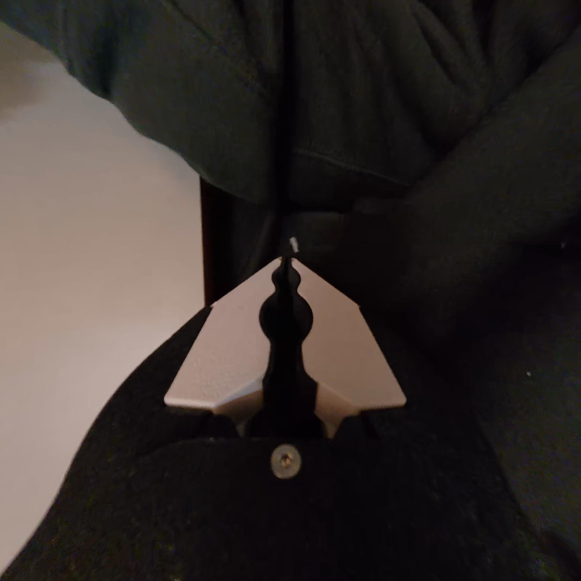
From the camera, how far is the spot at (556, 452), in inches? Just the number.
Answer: 2.8
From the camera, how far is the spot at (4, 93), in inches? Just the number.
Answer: 4.6
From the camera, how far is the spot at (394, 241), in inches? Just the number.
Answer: 4.5
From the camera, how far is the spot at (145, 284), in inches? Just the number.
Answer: 4.6
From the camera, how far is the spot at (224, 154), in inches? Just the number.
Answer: 3.9
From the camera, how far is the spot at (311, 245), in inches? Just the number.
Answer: 5.4
